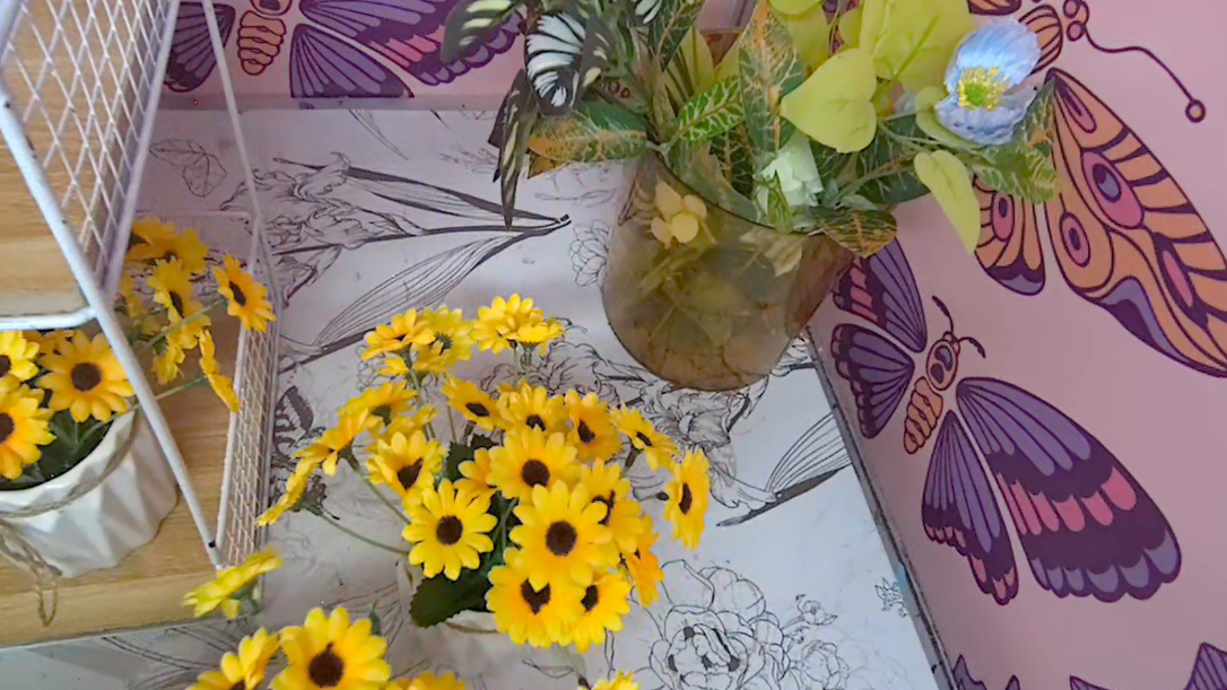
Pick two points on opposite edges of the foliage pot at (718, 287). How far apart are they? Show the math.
Physical size ≈ 13.5 cm
Opposite edges: (609, 244), (798, 332)
Size in the image = √((798 − 609)² + (332 − 244)²) = 208 px
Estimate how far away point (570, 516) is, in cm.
28.7
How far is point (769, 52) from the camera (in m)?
0.338
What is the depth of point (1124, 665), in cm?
36.4
